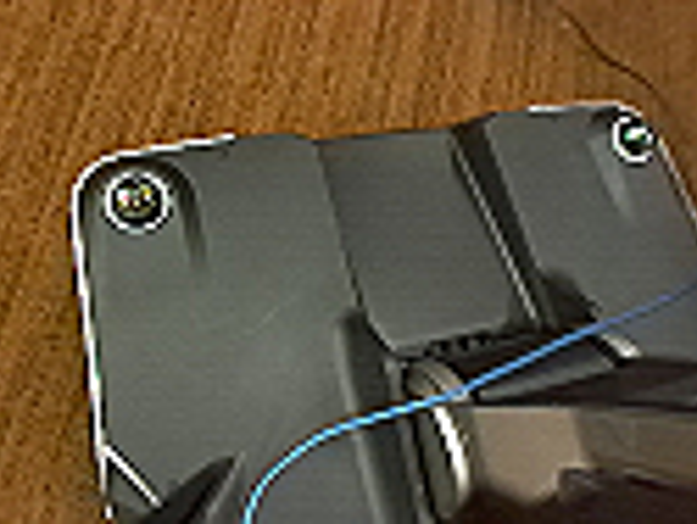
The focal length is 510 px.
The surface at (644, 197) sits 23.0 in from the camera.
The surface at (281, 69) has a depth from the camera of 31.1 in.
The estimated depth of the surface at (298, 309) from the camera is 17.1 in.
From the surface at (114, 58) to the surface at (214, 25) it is 6.3 in.
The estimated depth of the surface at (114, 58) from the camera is 28.1 in.
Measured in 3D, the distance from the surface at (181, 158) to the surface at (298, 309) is 6.8 in.
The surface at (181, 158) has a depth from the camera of 17.7 in.
